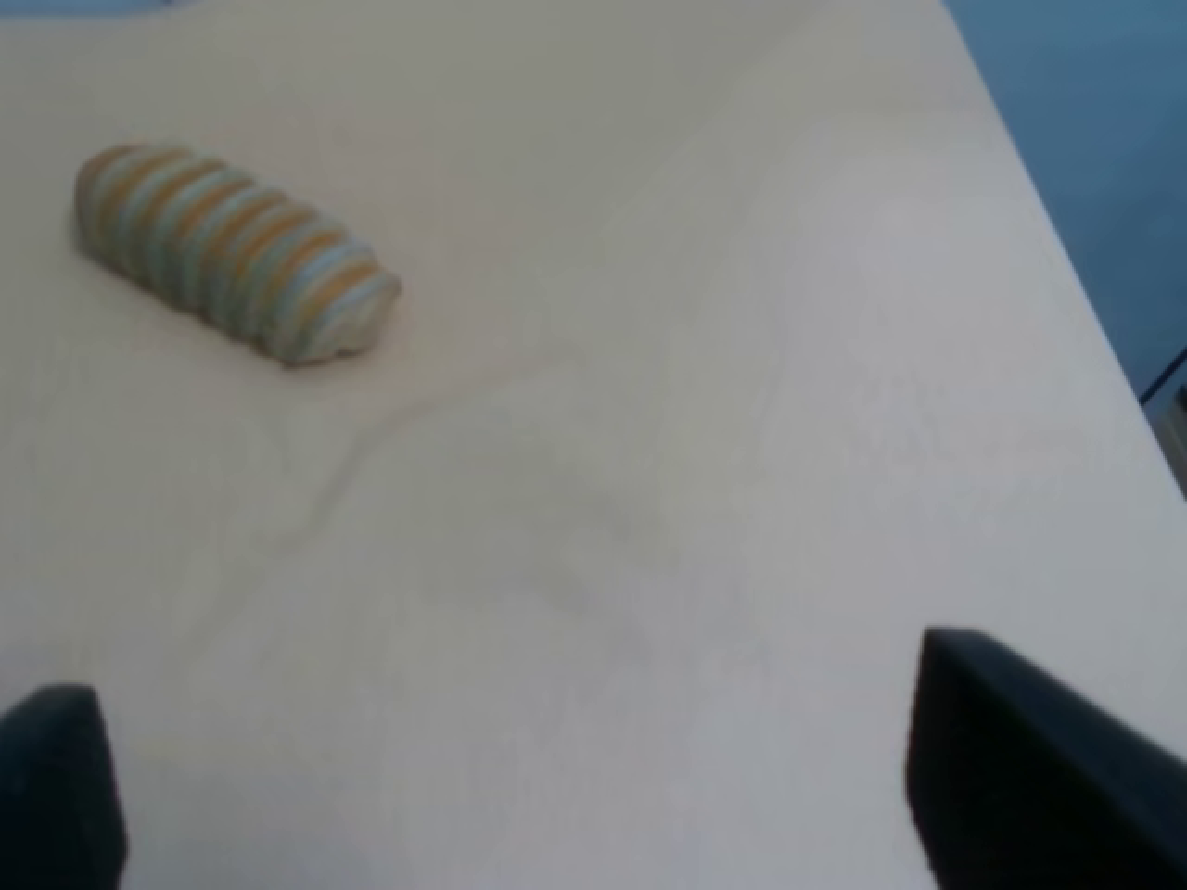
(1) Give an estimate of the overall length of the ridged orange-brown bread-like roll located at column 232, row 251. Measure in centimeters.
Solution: 12.7 cm.
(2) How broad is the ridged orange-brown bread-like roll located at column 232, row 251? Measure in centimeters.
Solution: 5.7 cm.
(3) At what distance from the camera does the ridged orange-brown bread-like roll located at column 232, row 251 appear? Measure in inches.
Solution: 16.9 in.
